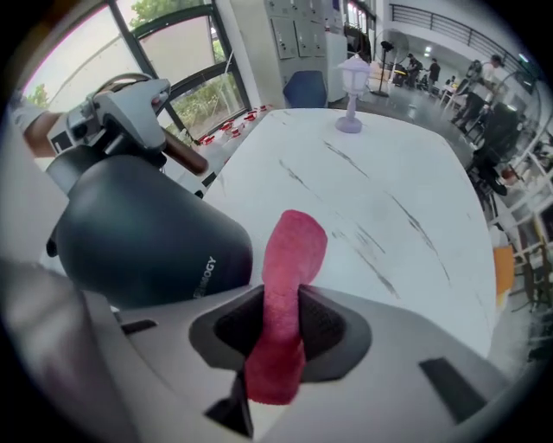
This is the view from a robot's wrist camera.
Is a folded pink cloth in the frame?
Yep.
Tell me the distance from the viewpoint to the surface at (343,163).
About 248 millimetres.
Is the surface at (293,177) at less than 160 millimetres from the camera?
Nope.
